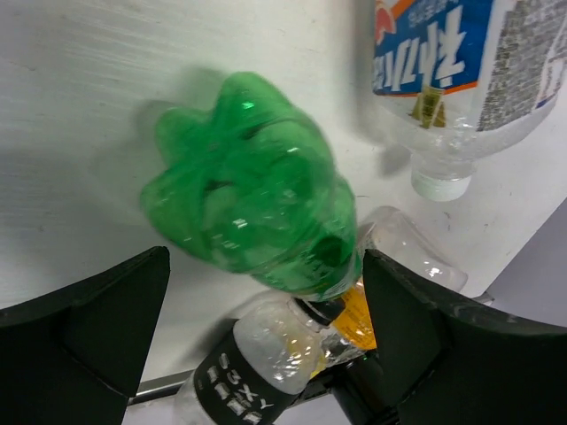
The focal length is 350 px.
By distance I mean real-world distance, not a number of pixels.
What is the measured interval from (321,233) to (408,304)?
0.042m

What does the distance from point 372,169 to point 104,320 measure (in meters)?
0.167

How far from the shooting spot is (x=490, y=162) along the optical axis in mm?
275

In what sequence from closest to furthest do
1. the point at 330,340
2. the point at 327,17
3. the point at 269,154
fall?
the point at 269,154
the point at 327,17
the point at 330,340

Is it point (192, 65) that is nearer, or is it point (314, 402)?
point (192, 65)

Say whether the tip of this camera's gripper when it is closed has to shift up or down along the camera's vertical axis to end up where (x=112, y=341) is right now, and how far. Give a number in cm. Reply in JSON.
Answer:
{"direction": "down", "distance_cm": 2.0}

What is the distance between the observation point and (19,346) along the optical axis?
6.5 centimetres

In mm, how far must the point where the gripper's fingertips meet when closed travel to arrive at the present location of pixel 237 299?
90

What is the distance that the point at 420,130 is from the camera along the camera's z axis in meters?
0.140

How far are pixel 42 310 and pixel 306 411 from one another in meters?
0.435

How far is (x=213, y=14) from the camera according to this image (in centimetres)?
12.1

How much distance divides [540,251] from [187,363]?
0.481m

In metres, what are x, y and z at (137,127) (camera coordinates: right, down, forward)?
(-0.053, -0.034, 0.132)

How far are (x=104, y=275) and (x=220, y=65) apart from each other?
0.086 m

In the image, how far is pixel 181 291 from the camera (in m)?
0.198

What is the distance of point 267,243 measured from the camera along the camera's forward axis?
0.344 feet

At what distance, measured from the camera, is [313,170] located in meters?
0.105

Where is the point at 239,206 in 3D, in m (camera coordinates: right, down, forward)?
(-0.010, -0.002, 0.096)

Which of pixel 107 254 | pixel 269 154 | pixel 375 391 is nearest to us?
pixel 269 154

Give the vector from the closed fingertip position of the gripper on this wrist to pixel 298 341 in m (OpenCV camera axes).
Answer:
(0.019, 0.062, 0.069)

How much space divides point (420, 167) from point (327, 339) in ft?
0.439

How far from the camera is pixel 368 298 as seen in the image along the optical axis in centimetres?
14.0

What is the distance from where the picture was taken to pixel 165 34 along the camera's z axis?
0.386 feet

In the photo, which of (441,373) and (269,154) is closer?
(441,373)

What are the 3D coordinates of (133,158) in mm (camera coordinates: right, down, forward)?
(-57, -23, 139)

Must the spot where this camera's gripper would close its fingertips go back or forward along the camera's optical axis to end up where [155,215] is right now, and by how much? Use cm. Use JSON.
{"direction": "back", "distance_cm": 4.4}

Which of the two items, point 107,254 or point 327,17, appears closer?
point 327,17
